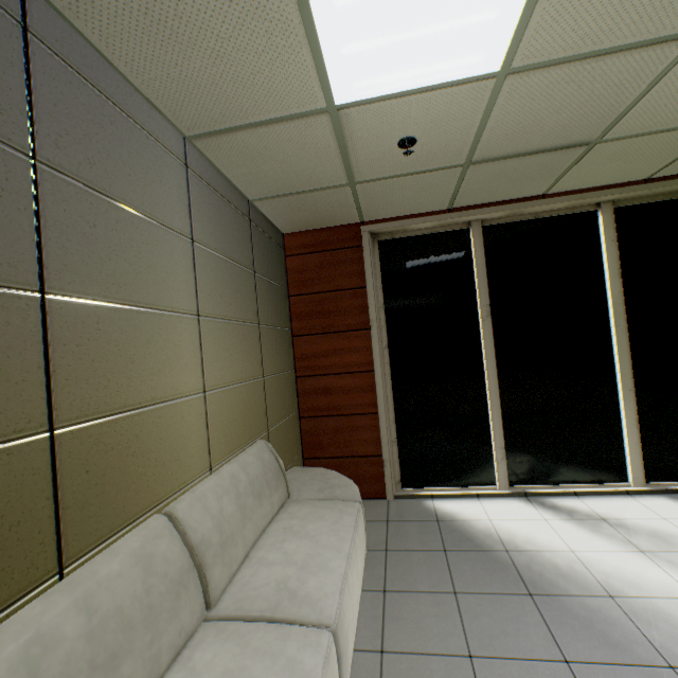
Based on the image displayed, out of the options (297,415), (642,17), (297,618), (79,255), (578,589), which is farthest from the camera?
(297,415)

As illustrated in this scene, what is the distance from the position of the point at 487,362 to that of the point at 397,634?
2.75m

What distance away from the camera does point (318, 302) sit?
4.15m

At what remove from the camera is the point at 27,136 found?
1238 millimetres

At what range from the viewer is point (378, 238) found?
420 centimetres

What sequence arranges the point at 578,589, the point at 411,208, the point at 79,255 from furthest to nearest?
the point at 411,208
the point at 578,589
the point at 79,255

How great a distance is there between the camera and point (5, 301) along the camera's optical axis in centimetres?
112

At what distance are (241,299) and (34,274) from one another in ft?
5.52

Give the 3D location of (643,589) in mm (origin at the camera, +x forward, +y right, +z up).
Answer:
(2291, 2058, -1693)

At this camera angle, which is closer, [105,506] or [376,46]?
[105,506]

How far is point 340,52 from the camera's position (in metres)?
1.71

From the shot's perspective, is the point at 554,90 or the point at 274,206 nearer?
the point at 554,90

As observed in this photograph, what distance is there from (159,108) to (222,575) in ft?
8.53

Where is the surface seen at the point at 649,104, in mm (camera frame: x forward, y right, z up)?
(2340, 2146, 1620)

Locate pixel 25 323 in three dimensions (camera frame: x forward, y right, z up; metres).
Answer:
(1.17, -1.08, 0.05)

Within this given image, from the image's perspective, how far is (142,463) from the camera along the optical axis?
64.2 inches

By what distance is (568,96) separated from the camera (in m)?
2.19

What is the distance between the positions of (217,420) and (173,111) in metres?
1.93

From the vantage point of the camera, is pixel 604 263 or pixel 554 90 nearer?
pixel 554 90

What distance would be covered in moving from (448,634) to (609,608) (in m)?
1.06

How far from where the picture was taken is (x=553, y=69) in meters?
1.95

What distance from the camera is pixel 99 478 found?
1.39m

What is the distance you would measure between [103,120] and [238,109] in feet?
2.48
